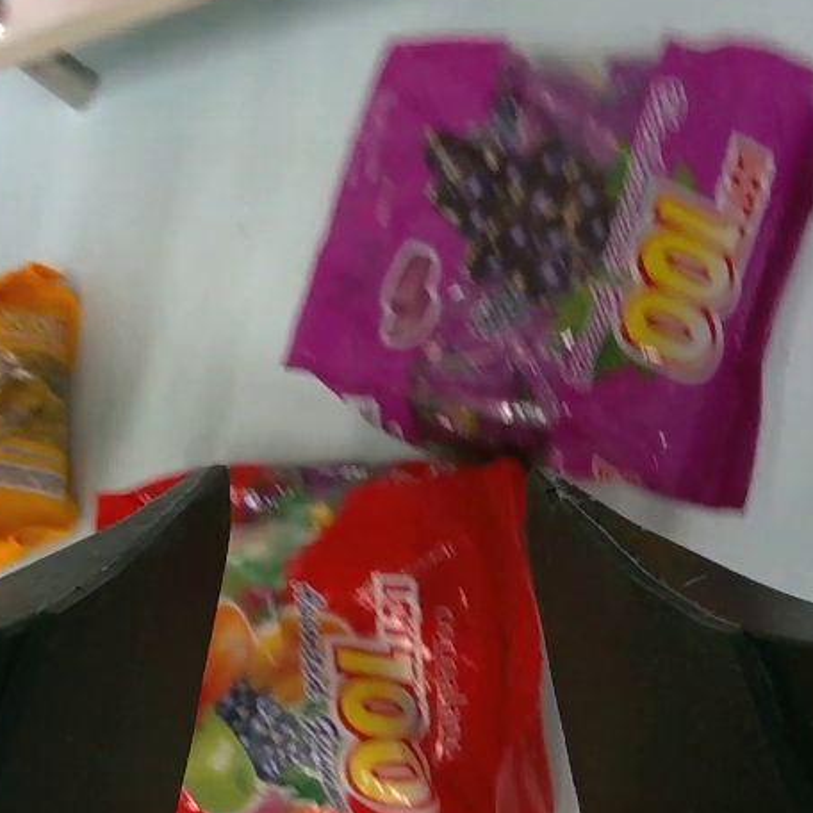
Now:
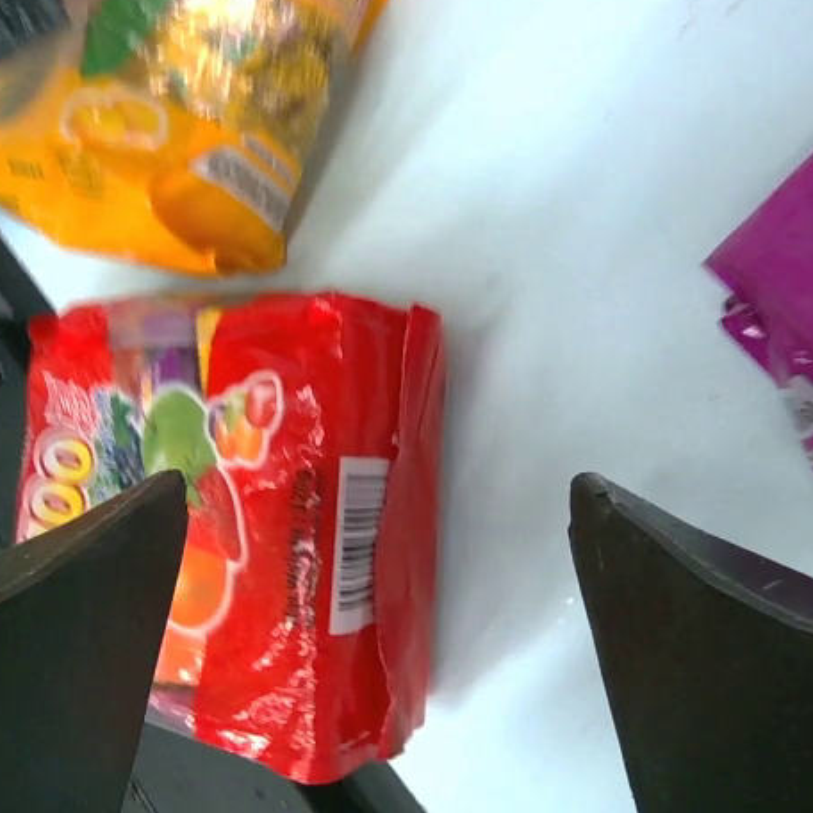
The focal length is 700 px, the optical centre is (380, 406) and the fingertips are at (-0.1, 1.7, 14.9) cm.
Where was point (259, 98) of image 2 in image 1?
[5, 420]
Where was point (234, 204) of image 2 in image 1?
[13, 493]
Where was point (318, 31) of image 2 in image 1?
[24, 360]
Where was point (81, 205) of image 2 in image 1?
out of view
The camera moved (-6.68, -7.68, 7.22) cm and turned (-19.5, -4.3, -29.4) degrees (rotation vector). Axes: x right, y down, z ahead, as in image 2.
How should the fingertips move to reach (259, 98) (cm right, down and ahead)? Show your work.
In image 1: (5, 420)
Lens distortion: small
Corrected for the turn = (5, 420) rotated by (19.5, 4.3, 29.4) degrees = (141, -2)
Disparity in x = 141 - 259 = -118 px
Pixels from centre = 141 - 380 = -239 px
Depth = (focal length * move right - pixels from centre * move ahead) / disparity = (700 * (-6.68) - (-239) * 7.22) / (-118) = (-4676 - (-1725.58)) / (-118) = -2950.42 / (-118) = 25.0 cm
Right of the camera = (x - centre x) * depth / focal length = (259 - 380) * 25.0 / 700 = -4.3 cm
Down from the camera = (y - centre y) * depth / focal length = (98 - 406) * 25.0 / 700 = -11.0 cm
From the fingertips = (right, down, depth) - fingertips = (-4.3, -11.0, 25.0) - (-0.1, 1.7, 14.9) = (-4.2, -12.7, 10.1) cm
Between the fingers? no
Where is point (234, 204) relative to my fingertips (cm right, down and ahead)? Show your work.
In image 1: (13, 493)
Lens distortion: small
Corrected for the turn = (13, 493) rotated by (19.5, 4.3, 29.4) degrees = (122, 78)
Disparity in y = 78 - 204 = -126 px
Pixels from centre = 78 - 406 = -328 px
Depth = (focal length * move down - pixels from centre * move ahead) / disparity = (700 * (-7.68) - (-328) * 7.22) / (-126) = (-5376 - (-2368.16)) / (-126) = -3007.84 / (-126) = 23.9 cm
Right of the camera = (x - centre x) * depth / focal length = (234 - 380) * 23.9 / 700 = -5.0 cm
Down from the camera = (y - centre y) * depth / focal length = (204 - 406) * 23.9 / 700 = -6.9 cm
From the fingertips = (right, down, depth) - fingertips = (-5.0, -6.9, 23.9) - (-0.1, 1.7, 14.9) = (-4.9, -8.6, 9.0) cm
Between the fingers? no
